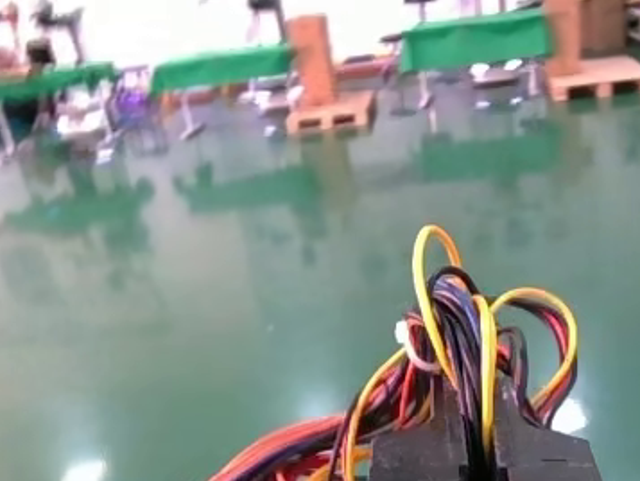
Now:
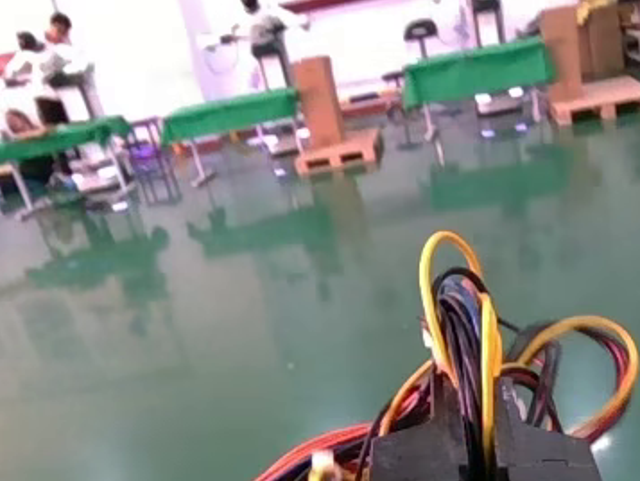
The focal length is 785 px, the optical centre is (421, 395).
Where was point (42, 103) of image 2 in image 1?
[29, 41]
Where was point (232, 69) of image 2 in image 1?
[226, 20]
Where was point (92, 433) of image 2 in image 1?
[67, 384]
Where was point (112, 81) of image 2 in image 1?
[100, 25]
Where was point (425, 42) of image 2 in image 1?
[425, 6]
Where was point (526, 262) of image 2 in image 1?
[514, 238]
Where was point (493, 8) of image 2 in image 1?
out of view
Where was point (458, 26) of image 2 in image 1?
out of view
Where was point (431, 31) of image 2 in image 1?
out of view
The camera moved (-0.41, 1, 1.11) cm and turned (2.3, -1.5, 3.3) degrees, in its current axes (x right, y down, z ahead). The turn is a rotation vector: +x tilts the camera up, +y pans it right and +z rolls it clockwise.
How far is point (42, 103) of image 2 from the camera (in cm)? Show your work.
In image 1: (29, 41)
Lens distortion: small
With the camera's turn undone = (29, 41) rotated by (-2.3, 1.5, -3.3) degrees = (42, 104)
Parallax in y = 104 - 103 = 1 px, too small to triangulate
Depth by eye ≈ 532.4 cm
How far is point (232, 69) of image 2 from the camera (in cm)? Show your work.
In image 1: (226, 20)
Lens distortion: small
With the camera's turn undone = (226, 20) rotated by (-2.3, 1.5, -3.3) degrees = (231, 71)
Parallax in y = 71 - 69 = 2 px, too small to triangulate
Depth by eye ≈ 580.7 cm
